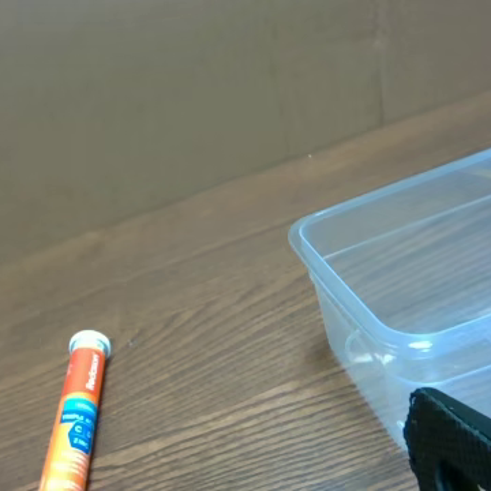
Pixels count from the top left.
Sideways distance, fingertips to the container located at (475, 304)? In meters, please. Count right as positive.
+0.200
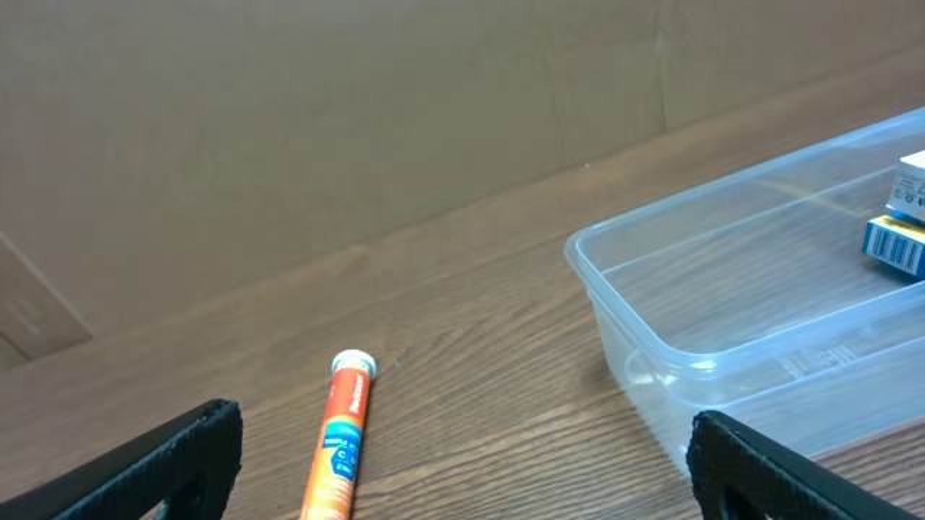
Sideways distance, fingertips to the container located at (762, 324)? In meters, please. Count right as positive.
+0.199
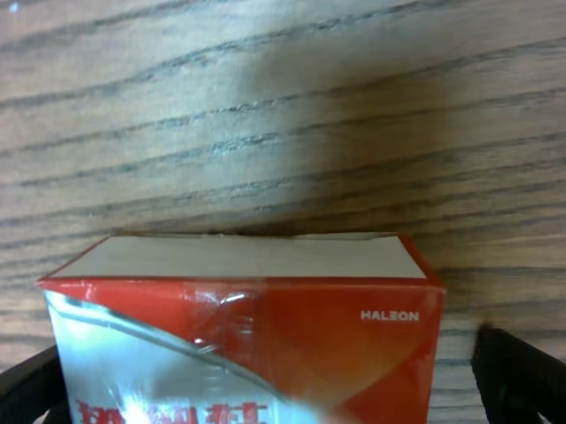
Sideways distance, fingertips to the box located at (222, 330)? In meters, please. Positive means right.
-0.011
